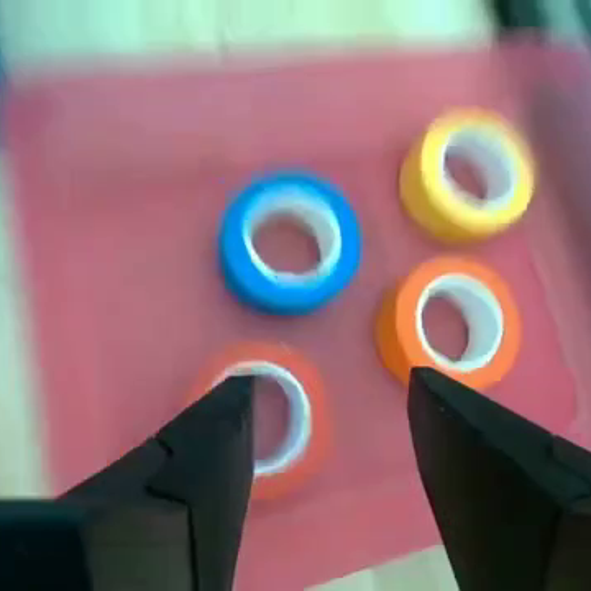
In a left-right mirrored copy of the photo, which side of the orange tape roll located at (450, 278) is the blue tape roll located at (297, 196) on, left or right?
1) left
2) right
2)
If the yellow tape roll located at (471, 133) and the blue tape roll located at (297, 196) swapped places, which one would move leftward in the picture, the yellow tape roll located at (471, 133) or the blue tape roll located at (297, 196)?
1) the blue tape roll
2) the yellow tape roll
2)
Which side border of the image, right or left, has less space between it and the orange tape roll located at (450, 278)?
1) left
2) right
2)
If the picture were mirrored top-to-bottom, would the yellow tape roll located at (471, 133) then sit nearer the bottom edge than the orange tape roll located at (450, 278)?
1) no
2) yes
2)
